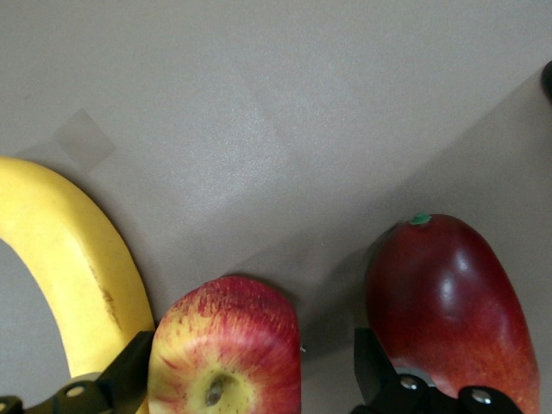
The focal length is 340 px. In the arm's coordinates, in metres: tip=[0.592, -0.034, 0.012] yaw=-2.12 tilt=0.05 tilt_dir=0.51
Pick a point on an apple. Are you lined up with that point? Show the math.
Apple: at (226, 349)
Where the gripper would land: (257, 337)
Error right in the image: about -0.008 m
Error up in the image: about 0.010 m (measured in the arm's xy plane; from this camera angle, the point appears below the landing spot)
Image right, in the arm's axes = (cos(yaw), sin(yaw)) = (cos(-2.12), sin(-2.12)) = (-0.522, -0.853)
Image up, in the arm's axes = (-sin(yaw), cos(yaw)) = (0.853, -0.522)
Move = error right * image right + error up * image up = -0.008 * (-0.522, -0.853) + 0.010 * (0.853, -0.522) = (0.013, 0.002) m
New position = tip + move = (0.592, -0.034) + (0.013, 0.002) = (0.605, -0.032) m
Length of the move = sqrt(0.013^2 + 0.002^2) = 0.013 m
Lined up (within 0.02 m)? 0.013 < 0.02, so yes
